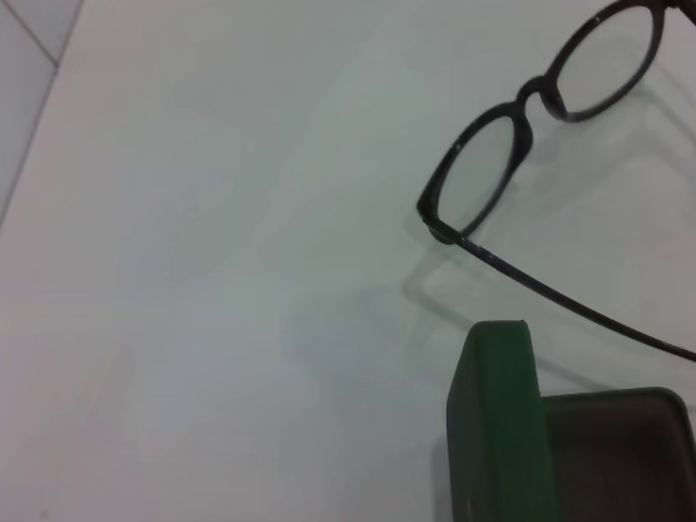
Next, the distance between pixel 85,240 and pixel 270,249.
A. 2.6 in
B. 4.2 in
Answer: B
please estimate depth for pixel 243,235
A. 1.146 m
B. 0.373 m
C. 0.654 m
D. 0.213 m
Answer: B
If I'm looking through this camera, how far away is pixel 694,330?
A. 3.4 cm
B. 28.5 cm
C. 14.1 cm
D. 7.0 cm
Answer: B
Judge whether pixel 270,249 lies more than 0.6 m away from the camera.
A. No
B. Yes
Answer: A
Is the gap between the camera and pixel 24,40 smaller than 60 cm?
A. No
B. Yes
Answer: B
